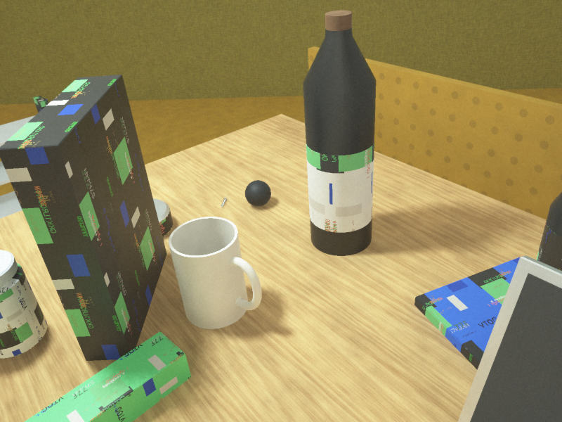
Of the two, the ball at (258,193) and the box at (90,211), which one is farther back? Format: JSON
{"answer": "ball"}
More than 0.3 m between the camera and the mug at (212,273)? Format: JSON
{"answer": true}
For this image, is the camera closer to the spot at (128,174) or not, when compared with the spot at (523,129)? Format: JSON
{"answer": true}
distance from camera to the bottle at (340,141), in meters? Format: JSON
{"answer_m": 0.595}
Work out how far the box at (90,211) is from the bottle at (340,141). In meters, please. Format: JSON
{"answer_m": 0.293}
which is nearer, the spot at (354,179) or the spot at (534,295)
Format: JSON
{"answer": "spot at (534,295)"}
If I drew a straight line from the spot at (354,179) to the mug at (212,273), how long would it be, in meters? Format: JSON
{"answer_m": 0.215}
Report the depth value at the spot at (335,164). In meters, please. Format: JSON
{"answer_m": 0.612}
